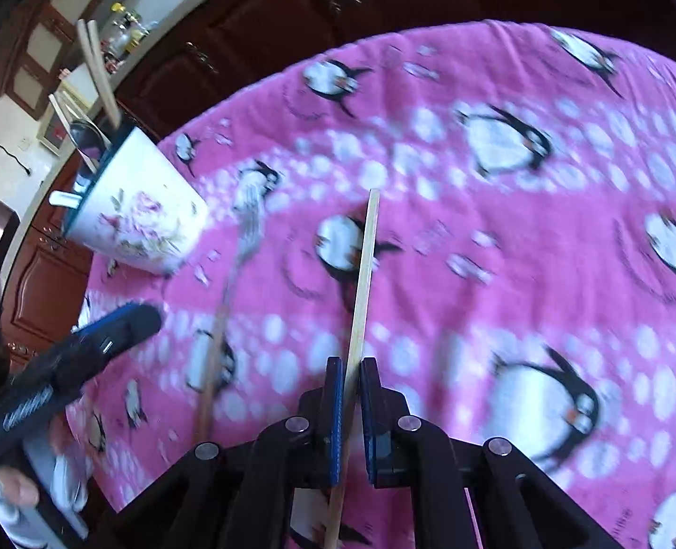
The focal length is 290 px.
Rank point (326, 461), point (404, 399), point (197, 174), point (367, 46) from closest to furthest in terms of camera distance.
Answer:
point (326, 461), point (404, 399), point (367, 46), point (197, 174)

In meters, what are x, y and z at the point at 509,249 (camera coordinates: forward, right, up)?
(0.119, 0.080, 0.013)

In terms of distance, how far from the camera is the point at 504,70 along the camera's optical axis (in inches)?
4.99

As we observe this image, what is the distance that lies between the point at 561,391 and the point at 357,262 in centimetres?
11.7

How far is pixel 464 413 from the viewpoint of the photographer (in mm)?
96

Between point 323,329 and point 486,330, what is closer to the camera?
point 486,330

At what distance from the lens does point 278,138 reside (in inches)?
8.74

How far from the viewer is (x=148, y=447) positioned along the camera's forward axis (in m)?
0.165

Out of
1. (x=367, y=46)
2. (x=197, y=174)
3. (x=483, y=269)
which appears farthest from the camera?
(x=197, y=174)

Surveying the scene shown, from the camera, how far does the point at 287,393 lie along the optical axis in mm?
137

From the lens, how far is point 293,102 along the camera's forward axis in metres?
0.204

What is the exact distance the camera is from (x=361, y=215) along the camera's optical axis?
166mm

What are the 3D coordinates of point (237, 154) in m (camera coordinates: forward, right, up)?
(0.247, -0.095, 0.114)

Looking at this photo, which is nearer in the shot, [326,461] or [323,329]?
[326,461]

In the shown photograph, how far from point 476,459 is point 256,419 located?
0.115 meters

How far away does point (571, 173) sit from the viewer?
11.4 centimetres

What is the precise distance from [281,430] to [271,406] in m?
0.071

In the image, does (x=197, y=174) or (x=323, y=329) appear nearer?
(x=323, y=329)

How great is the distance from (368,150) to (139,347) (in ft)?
0.859

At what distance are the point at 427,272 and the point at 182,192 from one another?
0.217 m

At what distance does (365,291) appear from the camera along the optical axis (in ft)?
0.452

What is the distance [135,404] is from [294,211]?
217 mm

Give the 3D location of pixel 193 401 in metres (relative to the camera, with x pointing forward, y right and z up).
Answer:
(0.164, -0.097, -0.083)
